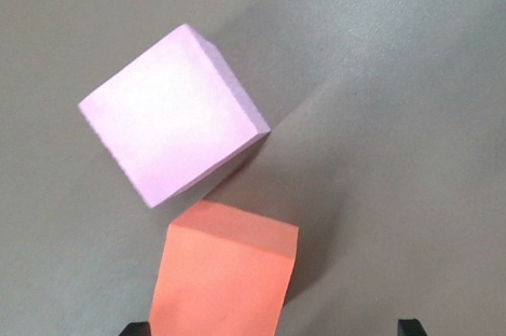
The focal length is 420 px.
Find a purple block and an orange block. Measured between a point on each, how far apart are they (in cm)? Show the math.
Purple block: pixel (175, 114), depth ≈ 18.6 cm
Orange block: pixel (228, 259), depth ≈ 19.6 cm
Gap across the image ≈ 7.0 cm
Depth gap = 19.6 - 18.6 = 1.0 cm
Straight-line distance = sqrt(gap across the image^2 + depth gap^2) = sqrt(7.0^2 + 1.0^2) = 7.1 cm
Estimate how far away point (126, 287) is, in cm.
26.3
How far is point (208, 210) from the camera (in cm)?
23.3
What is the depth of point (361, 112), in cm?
24.3
